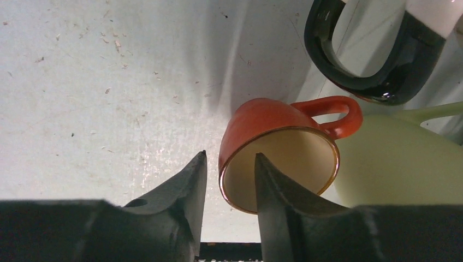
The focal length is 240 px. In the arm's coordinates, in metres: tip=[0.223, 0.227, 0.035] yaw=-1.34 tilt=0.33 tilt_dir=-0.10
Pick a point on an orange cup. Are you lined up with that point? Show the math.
Orange cup: pixel (262, 123)
Spot straight below the gripper: (231, 157)
Gap right in the image ≈ 0.014 m
Gap up in the image ≈ 0.036 m
Image right, in the arm's axes = (cos(yaw), sin(yaw)) = (cos(-1.34), sin(-1.34)) = (0.229, -0.973)
Image up, in the arm's axes = (-sin(yaw), cos(yaw)) = (0.973, 0.229)
Move = gap right · image right + gap up · image up = 0.014 · (0.229, -0.973) + 0.036 · (0.973, 0.229) = (0.038, -0.005) m
Goal = tip + move = (0.223, 0.227) + (0.038, -0.005) = (0.261, 0.222) m
Distance to move = √(0.038² + (-0.005)²) = 0.038 m
Lined up (within 0.02 m)? 0.038 ≥ 0.02, so no
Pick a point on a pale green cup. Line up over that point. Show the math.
Pale green cup: pixel (393, 158)
Spot straight below the gripper: (231, 157)
Gap right in the image ≈ 0.094 m
Gap up in the image ≈ 0.008 m
Image right, in the arm's axes = (cos(yaw), sin(yaw)) = (cos(-1.34), sin(-1.34)) = (0.229, -0.973)
Image up, in the arm's axes = (-sin(yaw), cos(yaw)) = (0.973, 0.229)
Move = gap right · image right + gap up · image up = 0.094 · (0.229, -0.973) + 0.008 · (0.973, 0.229) = (0.029, -0.090) m
Goal = tip + move = (0.223, 0.227) + (0.029, -0.090) = (0.252, 0.137) m
Distance to move = √(0.029² + (-0.090)²) = 0.095 m
Lined up before the move (within 0.02 m)? 0.095 ≥ 0.02, so no
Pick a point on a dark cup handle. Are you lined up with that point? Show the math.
Dark cup handle: pixel (327, 60)
Spot straight below the gripper: (231, 157)
Gap right in the image ≈ 0.033 m
Gap up in the image ≈ 0.070 m
Image right, in the arm's axes = (cos(yaw), sin(yaw)) = (cos(-1.34), sin(-1.34)) = (0.229, -0.973)
Image up, in the arm's axes = (-sin(yaw), cos(yaw)) = (0.973, 0.229)
Move = gap right · image right + gap up · image up = 0.033 · (0.229, -0.973) + 0.070 · (0.973, 0.229) = (0.076, -0.016) m
Goal = tip + move = (0.223, 0.227) + (0.076, -0.016) = (0.299, 0.211) m
Distance to move = √(0.076² + (-0.016)²) = 0.078 m
Lined up (within 0.02 m)? 0.078 ≥ 0.02, so no
